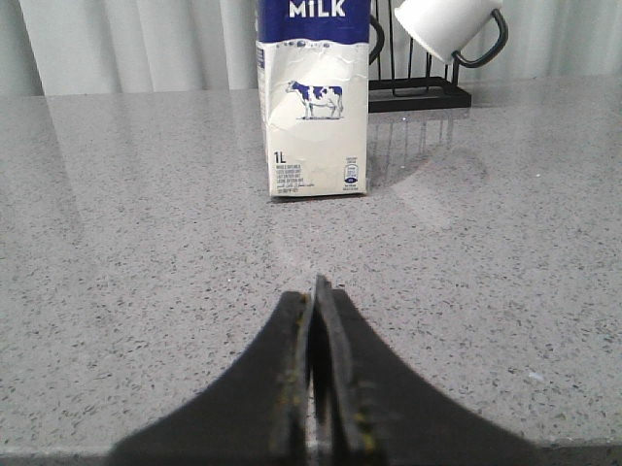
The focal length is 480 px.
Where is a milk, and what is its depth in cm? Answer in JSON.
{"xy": [312, 43], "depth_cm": 31.0}
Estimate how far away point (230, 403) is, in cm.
6.7
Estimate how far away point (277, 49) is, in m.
0.310
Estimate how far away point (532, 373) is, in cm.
19.8
